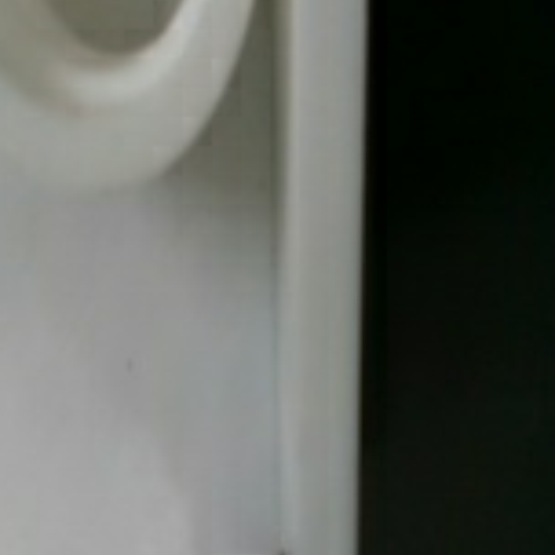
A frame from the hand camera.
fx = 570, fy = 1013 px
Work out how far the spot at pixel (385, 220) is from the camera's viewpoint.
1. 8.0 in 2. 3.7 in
2
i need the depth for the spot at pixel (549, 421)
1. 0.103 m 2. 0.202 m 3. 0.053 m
1
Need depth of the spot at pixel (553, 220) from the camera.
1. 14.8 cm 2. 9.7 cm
2
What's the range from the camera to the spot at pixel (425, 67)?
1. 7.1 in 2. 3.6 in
2
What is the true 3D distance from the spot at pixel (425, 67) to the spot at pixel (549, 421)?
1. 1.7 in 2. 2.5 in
1
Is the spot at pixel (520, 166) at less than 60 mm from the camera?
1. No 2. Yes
1
